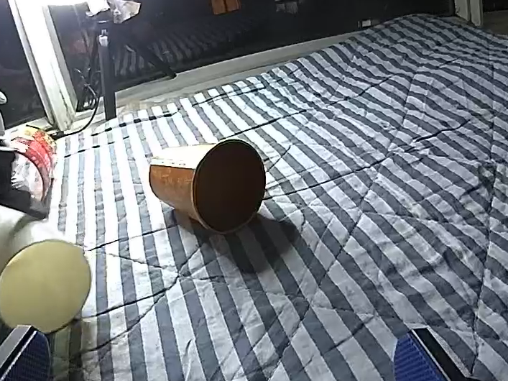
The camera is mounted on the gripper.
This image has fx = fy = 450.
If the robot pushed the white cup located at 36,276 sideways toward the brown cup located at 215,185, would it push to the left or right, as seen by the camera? right
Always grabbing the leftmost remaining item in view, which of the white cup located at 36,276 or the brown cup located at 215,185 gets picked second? the brown cup
